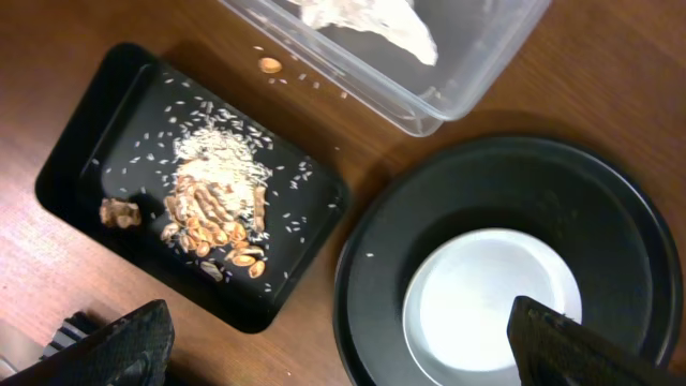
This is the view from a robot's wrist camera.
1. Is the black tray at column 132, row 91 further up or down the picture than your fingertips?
The black tray at column 132, row 91 is further up in the picture.
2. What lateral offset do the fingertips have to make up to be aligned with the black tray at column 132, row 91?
From here, 22.5 centimeters left.
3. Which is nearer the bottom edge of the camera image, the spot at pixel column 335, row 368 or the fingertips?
The spot at pixel column 335, row 368 is nearer the bottom of the camera image than the fingertips.
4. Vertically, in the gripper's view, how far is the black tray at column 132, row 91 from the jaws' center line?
Should be 0.9 centimeters up.
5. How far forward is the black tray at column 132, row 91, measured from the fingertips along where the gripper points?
Estimated 30.5 centimeters.
